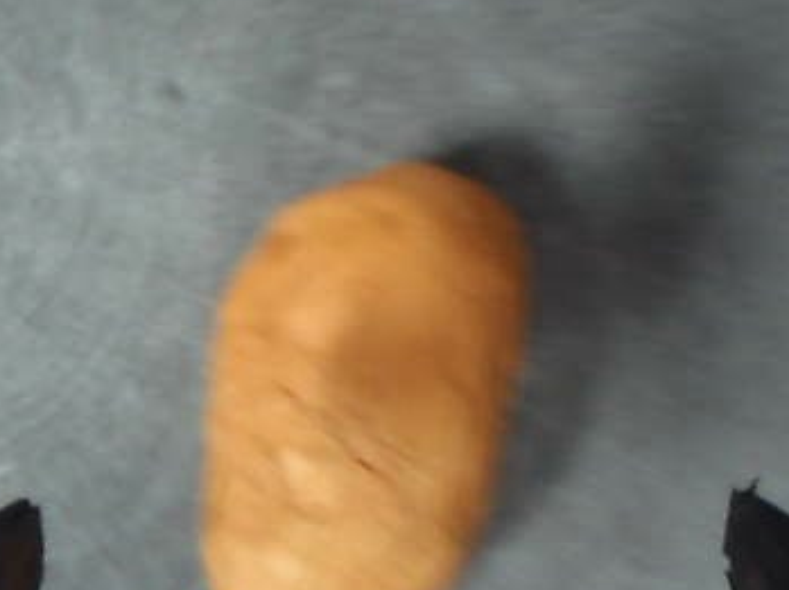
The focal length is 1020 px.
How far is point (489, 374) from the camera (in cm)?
16.6
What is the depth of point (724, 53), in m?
0.19
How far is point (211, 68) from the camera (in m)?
0.22
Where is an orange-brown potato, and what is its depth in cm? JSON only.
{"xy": [358, 408], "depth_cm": 16.3}
